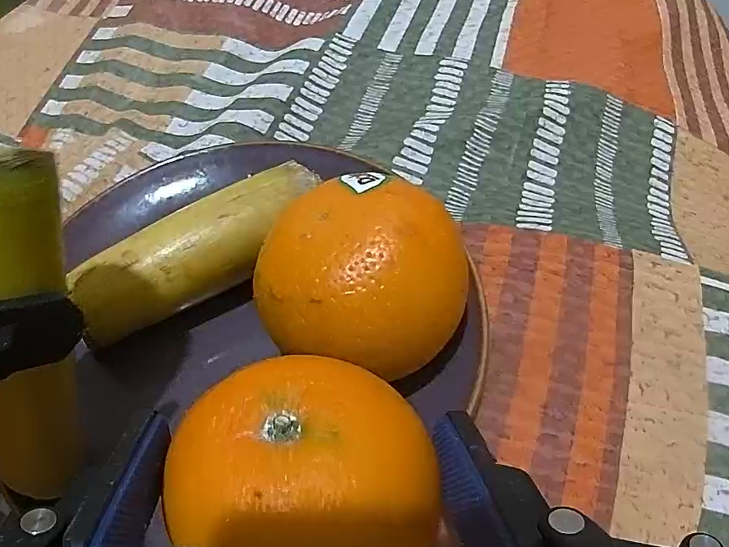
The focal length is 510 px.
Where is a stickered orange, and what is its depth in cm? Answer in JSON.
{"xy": [361, 274], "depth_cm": 13.5}
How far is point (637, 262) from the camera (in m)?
0.176
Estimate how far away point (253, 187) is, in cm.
18.3
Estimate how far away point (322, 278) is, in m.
0.138
